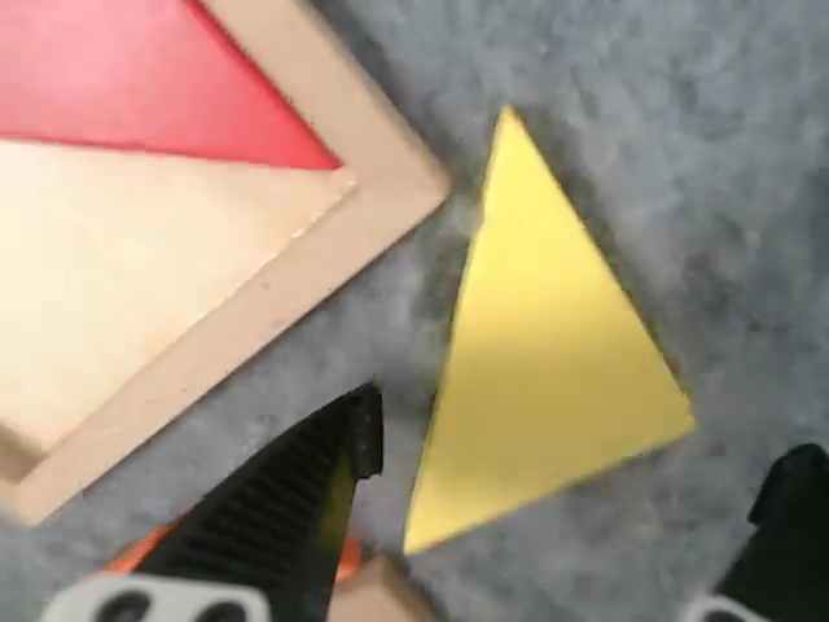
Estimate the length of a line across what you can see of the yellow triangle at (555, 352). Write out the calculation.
Real span ≈ 4.1 cm
Edge pixels: (453, 329), (674, 379)
Apparent span = √((674 - 453)² + (379 - 329)²) = 227 px
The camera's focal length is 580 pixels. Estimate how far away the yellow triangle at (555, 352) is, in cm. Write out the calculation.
Depth = focal length × real span / apparent span = 580 × 4.1 / 227 = 10.5 cm
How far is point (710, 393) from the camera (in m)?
0.11
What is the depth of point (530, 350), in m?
0.10
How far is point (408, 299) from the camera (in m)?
0.11
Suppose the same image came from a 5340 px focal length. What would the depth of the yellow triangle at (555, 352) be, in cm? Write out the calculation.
Depth = focal length × real span / apparent span = 5340 × 4.1 / 227 = 96.4 cm
